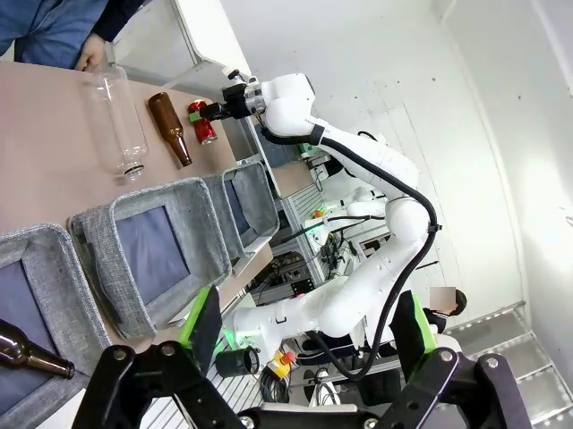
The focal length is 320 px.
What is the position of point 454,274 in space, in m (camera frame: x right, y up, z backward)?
(1.894, -0.627, -3.295)

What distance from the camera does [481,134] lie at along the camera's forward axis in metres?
2.828

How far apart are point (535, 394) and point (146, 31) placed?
14.415ft

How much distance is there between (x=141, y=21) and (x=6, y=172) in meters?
1.978

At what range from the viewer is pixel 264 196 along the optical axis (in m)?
1.002

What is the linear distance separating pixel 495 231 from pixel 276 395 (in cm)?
309.4

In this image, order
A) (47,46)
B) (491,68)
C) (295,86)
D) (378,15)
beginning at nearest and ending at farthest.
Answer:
(47,46), (295,86), (491,68), (378,15)

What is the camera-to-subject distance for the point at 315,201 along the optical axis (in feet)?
8.126

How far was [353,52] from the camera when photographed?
2962mm

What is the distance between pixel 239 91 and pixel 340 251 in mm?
1903

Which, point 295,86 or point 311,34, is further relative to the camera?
point 311,34

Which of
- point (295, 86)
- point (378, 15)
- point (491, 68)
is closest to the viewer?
point (295, 86)

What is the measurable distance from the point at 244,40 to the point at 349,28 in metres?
1.082

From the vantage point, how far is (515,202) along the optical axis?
2.803 meters

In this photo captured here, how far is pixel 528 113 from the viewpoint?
2.106 meters

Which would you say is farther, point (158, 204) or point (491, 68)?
point (491, 68)

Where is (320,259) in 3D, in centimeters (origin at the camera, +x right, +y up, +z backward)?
(22.2, -26.7, -212.8)

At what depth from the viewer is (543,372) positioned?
2.192m

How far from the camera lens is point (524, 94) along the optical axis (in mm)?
2070

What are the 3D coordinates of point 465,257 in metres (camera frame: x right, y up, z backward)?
(1.982, -0.428, -3.215)

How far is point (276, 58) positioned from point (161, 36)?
1.485 meters

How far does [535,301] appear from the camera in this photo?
2708 mm

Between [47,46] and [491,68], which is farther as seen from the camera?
[491,68]
